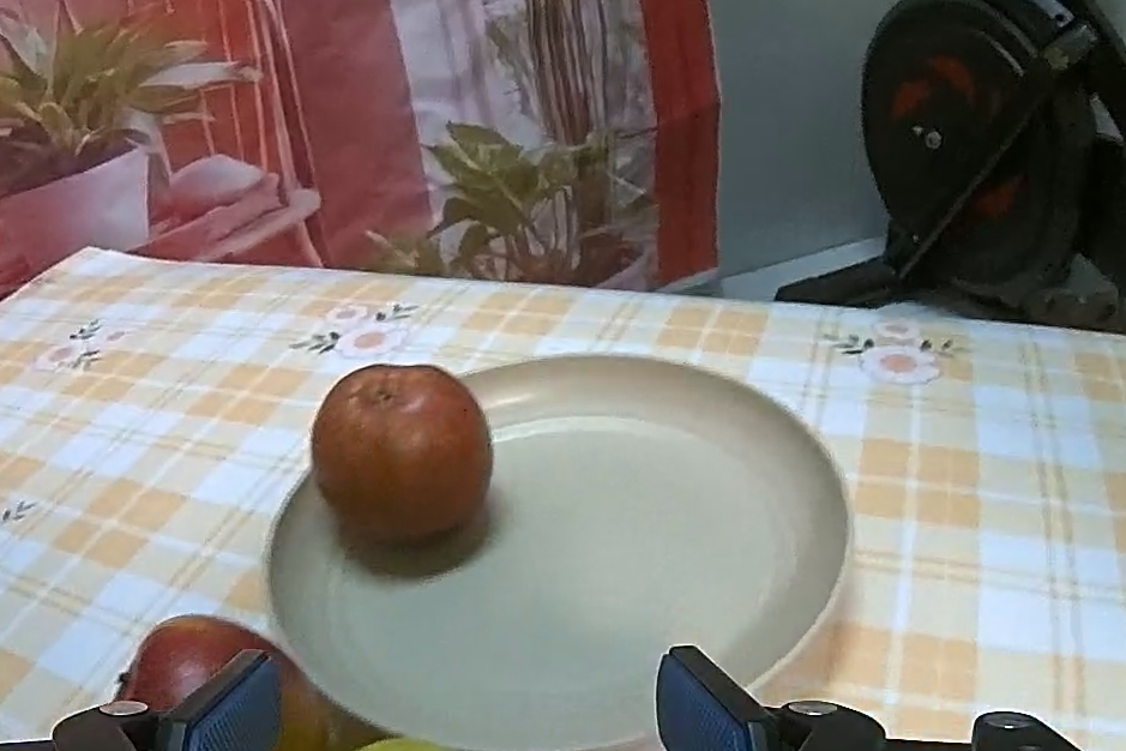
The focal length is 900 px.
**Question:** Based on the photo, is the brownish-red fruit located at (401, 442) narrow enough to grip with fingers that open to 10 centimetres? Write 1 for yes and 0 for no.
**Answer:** 1

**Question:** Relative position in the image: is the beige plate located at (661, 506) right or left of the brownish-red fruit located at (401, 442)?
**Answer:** right

